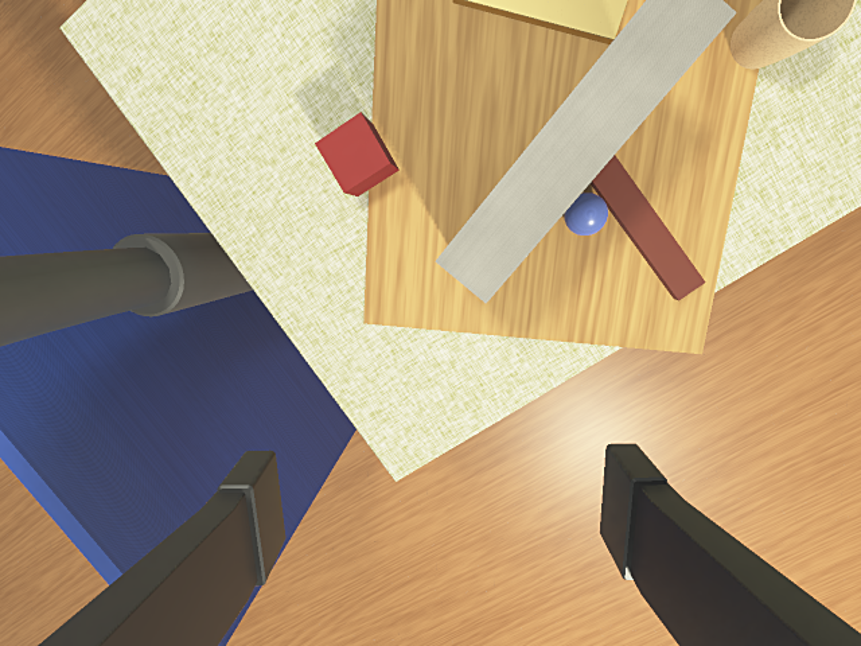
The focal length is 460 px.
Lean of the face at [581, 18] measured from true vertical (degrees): 90 degrees
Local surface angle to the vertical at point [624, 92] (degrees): 90 degrees
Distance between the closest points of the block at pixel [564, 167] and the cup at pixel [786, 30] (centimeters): 8.6 cm
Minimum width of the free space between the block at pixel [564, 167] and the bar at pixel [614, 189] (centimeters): 0.6 cm
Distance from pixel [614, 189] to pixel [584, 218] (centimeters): 4.9 cm
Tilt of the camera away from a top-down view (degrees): 13 degrees
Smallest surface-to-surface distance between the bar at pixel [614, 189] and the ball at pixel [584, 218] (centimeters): 0.5 cm
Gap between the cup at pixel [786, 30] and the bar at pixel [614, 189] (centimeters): 12.9 cm
